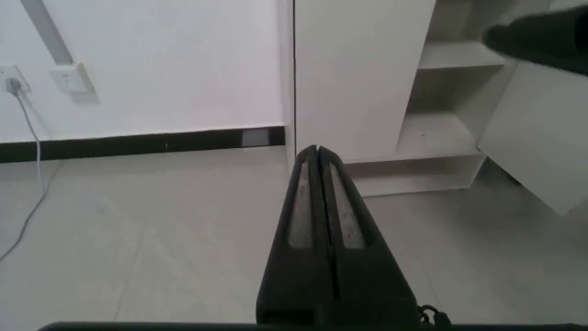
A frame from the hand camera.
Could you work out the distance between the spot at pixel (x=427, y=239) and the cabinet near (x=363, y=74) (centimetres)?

roughly 46.5 cm

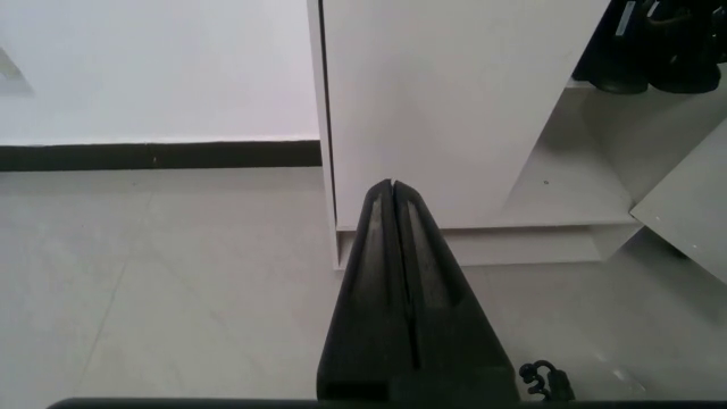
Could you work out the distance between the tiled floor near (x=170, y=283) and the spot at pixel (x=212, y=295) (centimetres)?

roughly 8.6 cm

